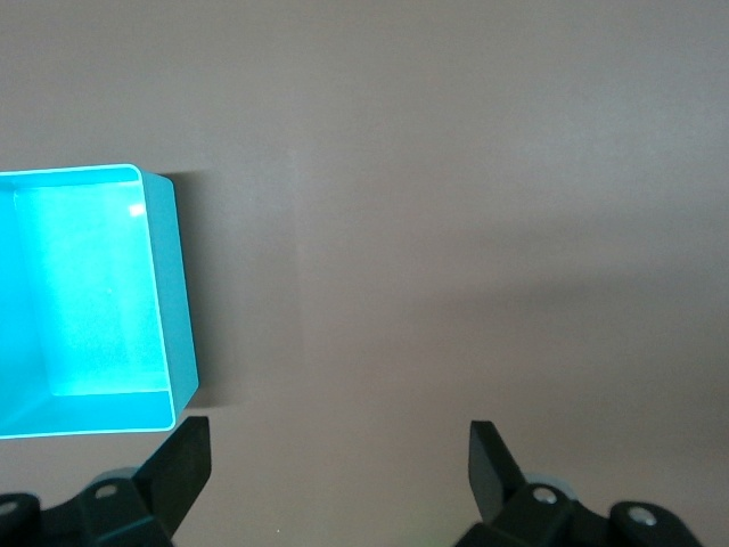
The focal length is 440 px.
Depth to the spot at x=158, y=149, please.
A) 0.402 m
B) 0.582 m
B
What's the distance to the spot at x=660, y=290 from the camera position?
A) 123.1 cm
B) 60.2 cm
B
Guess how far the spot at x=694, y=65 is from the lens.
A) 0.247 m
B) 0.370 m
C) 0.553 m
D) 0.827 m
C
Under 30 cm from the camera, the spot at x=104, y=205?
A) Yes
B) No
B
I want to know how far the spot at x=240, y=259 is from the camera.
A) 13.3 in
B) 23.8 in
B
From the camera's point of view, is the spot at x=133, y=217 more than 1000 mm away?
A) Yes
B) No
B
